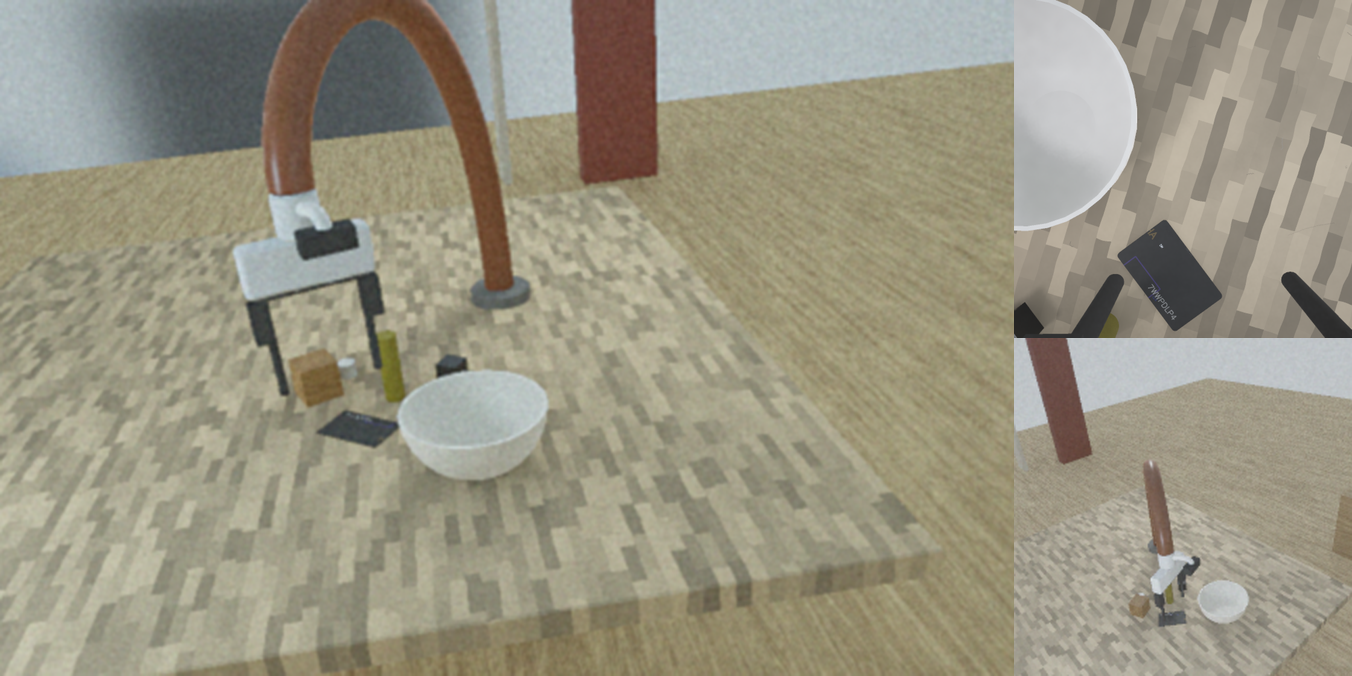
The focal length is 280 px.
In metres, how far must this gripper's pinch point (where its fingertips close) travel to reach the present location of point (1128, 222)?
0.10

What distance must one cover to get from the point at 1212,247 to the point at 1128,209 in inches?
3.18

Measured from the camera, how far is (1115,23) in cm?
24.3

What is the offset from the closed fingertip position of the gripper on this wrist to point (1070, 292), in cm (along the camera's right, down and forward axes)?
(-11.1, 4.5, 8.6)

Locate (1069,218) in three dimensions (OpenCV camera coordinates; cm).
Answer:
(-7.3, 3.2, 18.2)

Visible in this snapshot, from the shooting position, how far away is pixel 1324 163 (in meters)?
0.24

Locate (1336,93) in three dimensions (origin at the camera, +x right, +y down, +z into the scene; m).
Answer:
(0.132, -0.065, 0.242)

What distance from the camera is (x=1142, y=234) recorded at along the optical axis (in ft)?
0.81

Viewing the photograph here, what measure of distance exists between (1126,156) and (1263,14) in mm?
174

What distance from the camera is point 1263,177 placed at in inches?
9.64

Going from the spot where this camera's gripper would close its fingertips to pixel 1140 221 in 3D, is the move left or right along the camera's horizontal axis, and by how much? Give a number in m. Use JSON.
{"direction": "left", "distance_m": 0.049}

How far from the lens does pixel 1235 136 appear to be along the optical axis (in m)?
0.24

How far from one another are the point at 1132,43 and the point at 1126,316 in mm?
240

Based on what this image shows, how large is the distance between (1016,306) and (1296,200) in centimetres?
26.5

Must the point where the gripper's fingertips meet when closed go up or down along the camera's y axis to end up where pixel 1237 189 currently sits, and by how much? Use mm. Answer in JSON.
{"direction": "up", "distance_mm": 46}

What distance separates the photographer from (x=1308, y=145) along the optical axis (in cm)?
24.4

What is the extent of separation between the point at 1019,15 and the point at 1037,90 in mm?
61

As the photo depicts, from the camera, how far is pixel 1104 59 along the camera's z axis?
8.23 inches

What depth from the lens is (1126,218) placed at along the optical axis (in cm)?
24.7

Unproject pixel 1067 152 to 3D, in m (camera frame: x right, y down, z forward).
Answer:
(-0.099, -0.014, 0.242)

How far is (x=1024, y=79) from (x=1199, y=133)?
0.15m

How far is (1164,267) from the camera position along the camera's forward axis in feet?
0.81
